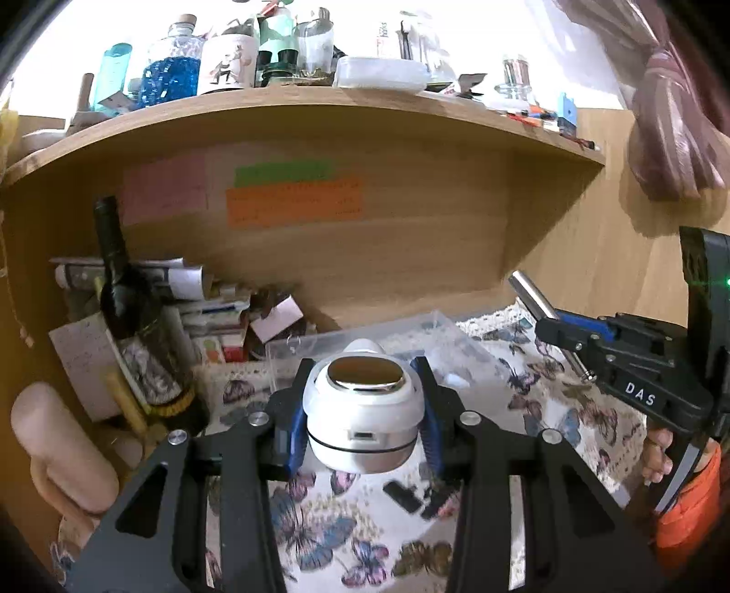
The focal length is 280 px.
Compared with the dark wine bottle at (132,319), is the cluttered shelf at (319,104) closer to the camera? yes
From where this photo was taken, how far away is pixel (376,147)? 38.9cm
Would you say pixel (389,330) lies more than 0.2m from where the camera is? yes
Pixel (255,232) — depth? 38.8cm
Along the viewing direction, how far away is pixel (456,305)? 57.1cm
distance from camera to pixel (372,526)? 19.5cm
